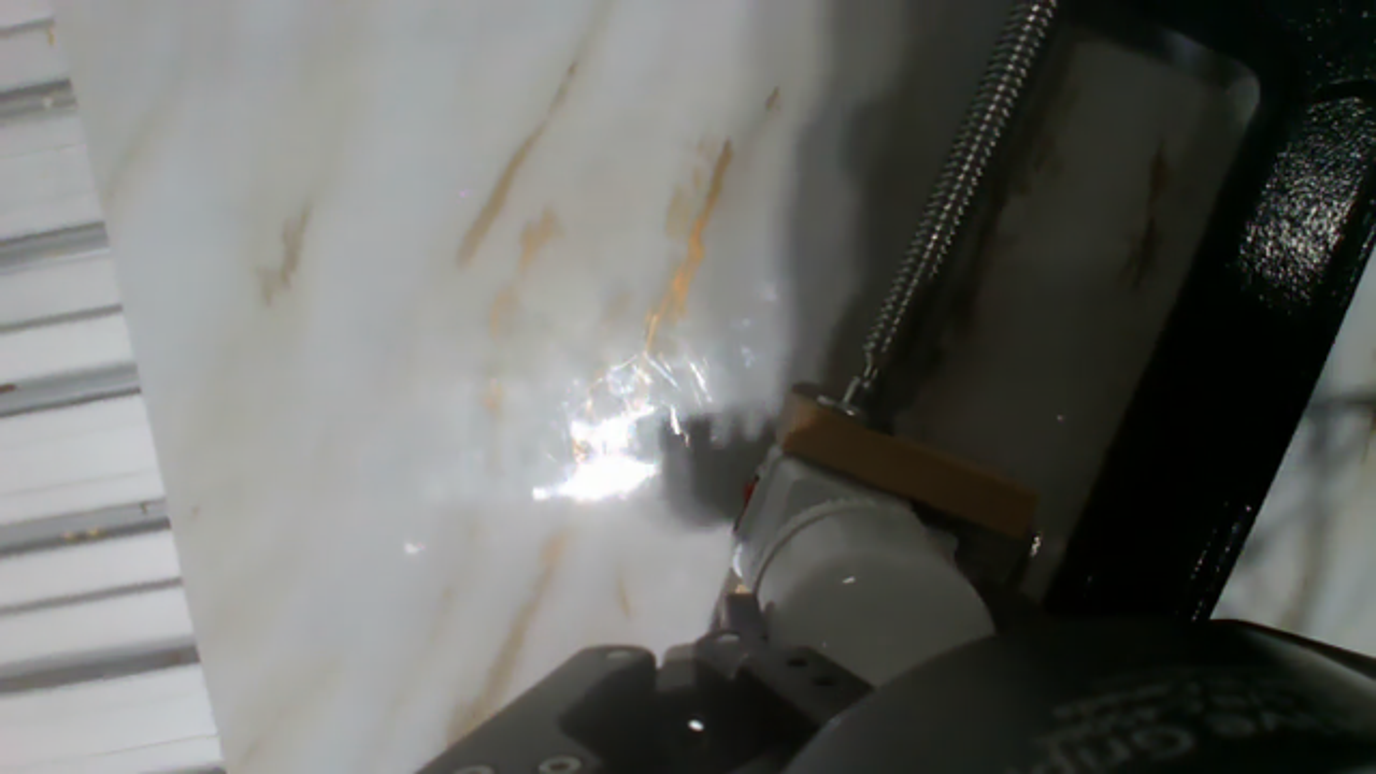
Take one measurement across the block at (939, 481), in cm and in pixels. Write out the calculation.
Actual size ≈ 7.4 cm
Edge pixels: (784, 422), (1033, 517)
Size in the image = √((1033 − 784)² + (517 − 422)²) = 267 px
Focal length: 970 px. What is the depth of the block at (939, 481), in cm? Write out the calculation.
Depth = focal length × actual size / size in the image = 970 × 7.4 / 267 = 26.9 cm
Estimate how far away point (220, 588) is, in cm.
31.3
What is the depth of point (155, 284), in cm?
30.5
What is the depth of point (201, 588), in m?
0.313
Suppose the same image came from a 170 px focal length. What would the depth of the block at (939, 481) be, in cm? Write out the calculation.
Depth = focal length × actual size / size in the image = 170 × 7.4 / 267 = 4.7 cm
